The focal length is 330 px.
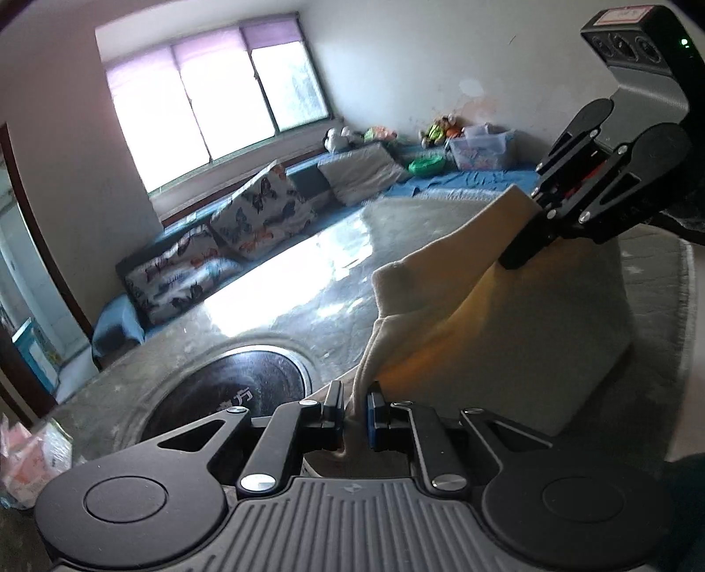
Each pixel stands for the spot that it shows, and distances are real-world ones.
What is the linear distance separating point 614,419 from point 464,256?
15.8 cm

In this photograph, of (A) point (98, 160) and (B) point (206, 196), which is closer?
(A) point (98, 160)

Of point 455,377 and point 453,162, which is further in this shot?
point 453,162

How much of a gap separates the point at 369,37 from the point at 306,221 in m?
1.748

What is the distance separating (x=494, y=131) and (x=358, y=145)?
1.070 m

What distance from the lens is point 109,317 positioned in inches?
48.11

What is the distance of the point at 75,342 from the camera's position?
2797mm

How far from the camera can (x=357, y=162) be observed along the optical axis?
2.192 meters

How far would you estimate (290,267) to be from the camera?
577 mm

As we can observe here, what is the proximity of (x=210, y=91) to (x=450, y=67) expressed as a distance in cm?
197.9

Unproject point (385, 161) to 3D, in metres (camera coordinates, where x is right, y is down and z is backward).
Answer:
(0.232, -1.121, -2.278)

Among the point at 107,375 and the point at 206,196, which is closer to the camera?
the point at 107,375

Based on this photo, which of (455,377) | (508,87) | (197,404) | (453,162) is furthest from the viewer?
(453,162)

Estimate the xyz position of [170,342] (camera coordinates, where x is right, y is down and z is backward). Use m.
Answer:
(-0.307, 0.053, -0.483)

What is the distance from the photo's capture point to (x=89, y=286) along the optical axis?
4.969 ft

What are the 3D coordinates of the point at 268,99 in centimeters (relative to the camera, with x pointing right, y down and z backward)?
(-80.4, -196.3, -251.0)

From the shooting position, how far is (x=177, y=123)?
2.127m

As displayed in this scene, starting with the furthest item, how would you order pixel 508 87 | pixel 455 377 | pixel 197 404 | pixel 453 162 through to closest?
pixel 453 162, pixel 508 87, pixel 197 404, pixel 455 377

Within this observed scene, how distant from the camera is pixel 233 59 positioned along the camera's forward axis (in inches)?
84.85

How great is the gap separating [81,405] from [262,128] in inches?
113.77

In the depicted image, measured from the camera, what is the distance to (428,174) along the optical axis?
2066mm

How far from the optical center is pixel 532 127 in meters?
1.623

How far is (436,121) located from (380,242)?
207.9cm
